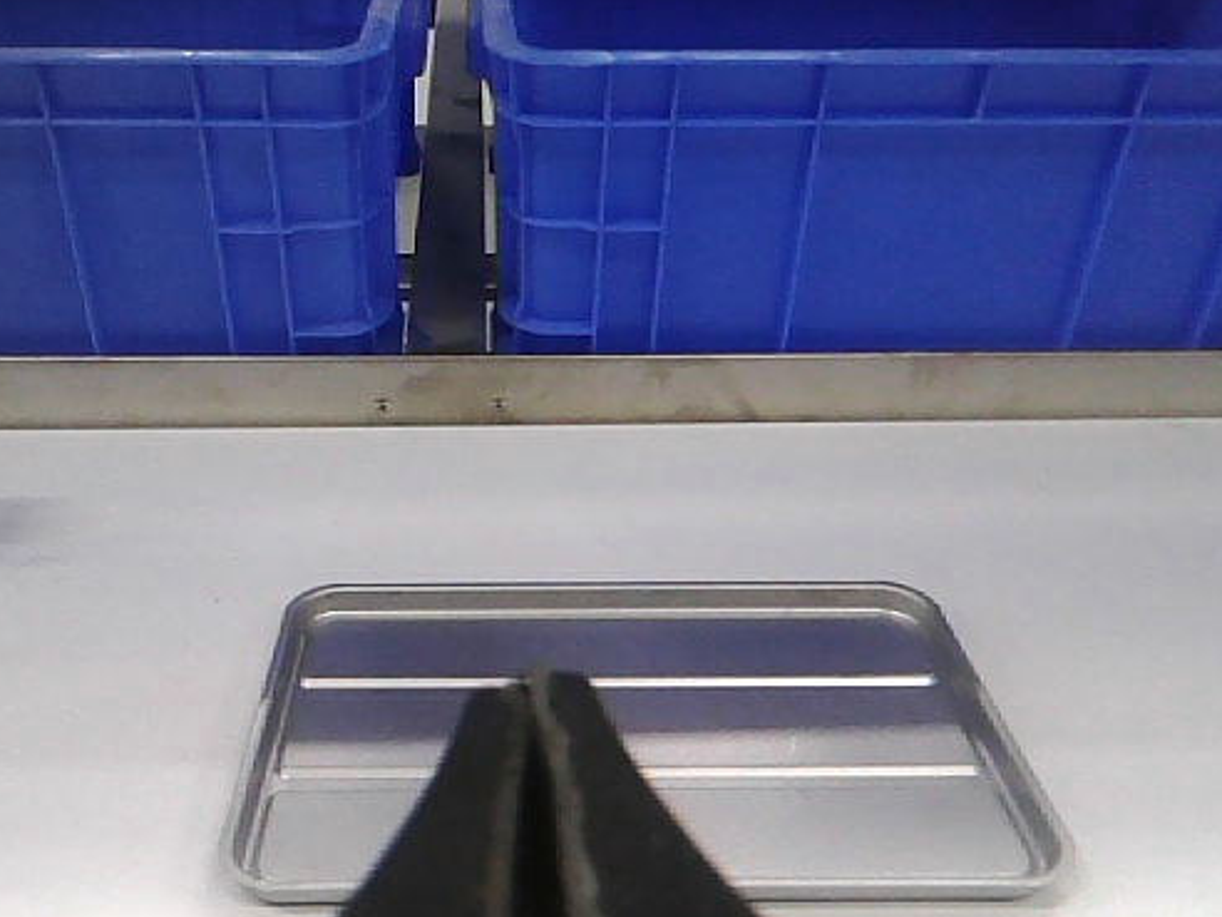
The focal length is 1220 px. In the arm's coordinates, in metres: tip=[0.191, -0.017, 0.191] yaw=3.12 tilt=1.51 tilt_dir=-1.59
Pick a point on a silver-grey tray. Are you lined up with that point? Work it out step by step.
Silver-grey tray: at (818, 729)
Where the gripper would land if lowered vertically: below the image
Offset right in the image ≈ 0.096 m
Offset up in the image ≈ 0.232 m
Image right, in the arm's axes = (cos(yaw), sin(yaw)) = (cos(3.12), sin(3.12)) = (-1.000, 0.022)
Image up, in the arm's axes = (-sin(yaw), cos(yaw)) = (-0.022, -1.000)
Move = offset right · image right + offset up · image up = 0.096 · (-1.000, 0.022) + 0.232 · (-0.022, -1.000) = (-0.101, -0.230) m
Goal = tip + move = (0.191, -0.017) + (-0.101, -0.230) = (0.090, -0.247) m
Length of the move = √((-0.101)² + (-0.230)²) = 0.251 m
Lined up (within 0.02 m)? 0.251 ≥ 0.02, so no
